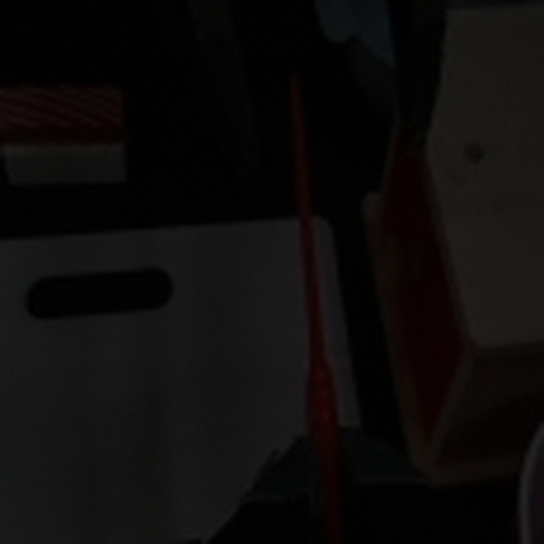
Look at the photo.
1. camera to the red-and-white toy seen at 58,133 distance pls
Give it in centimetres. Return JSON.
{"value_cm": 44.0}
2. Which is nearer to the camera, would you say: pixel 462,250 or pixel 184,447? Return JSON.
{"value": "pixel 462,250"}
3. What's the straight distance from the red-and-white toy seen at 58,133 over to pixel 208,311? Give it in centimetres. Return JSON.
{"value_cm": 11.9}
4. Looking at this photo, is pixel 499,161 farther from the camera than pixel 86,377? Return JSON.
{"value": false}
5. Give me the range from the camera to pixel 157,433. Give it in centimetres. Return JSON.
{"value_cm": 38.2}
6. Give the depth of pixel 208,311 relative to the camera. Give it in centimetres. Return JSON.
{"value_cm": 41.9}
